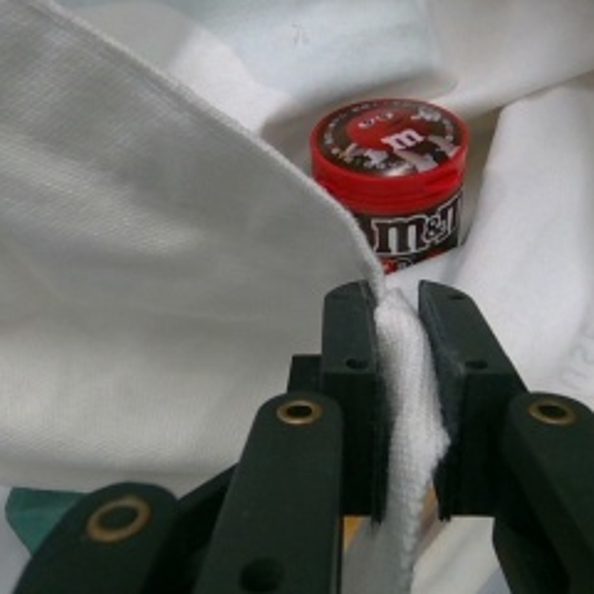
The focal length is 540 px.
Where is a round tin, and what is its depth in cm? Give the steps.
Position in the image: (387, 142)
Edge pixels: (389, 100), (389, 271)
Apparent span = 271 - 100 = 171 px
Physical span: about 7.3 cm
Depth = focal length * physical span / apparent span = 540 * 7.3 / 171 = 23.1 cm
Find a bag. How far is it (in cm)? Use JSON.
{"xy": [60, 357], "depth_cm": 13.8}
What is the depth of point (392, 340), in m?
0.093
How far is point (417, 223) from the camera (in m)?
0.214
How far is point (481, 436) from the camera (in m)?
0.078
